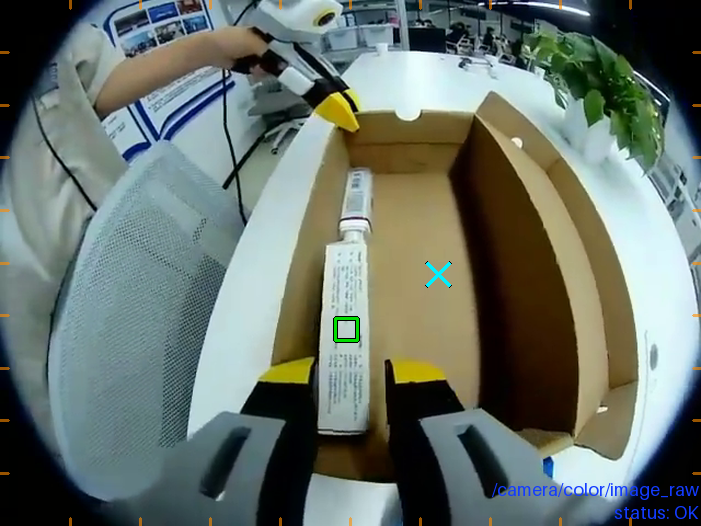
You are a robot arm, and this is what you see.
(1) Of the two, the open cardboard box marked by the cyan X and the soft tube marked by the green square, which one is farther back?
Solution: the open cardboard box
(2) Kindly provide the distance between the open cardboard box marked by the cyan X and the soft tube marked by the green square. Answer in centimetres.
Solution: approx. 11.3 centimetres
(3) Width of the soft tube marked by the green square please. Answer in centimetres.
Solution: approx. 2.6 centimetres
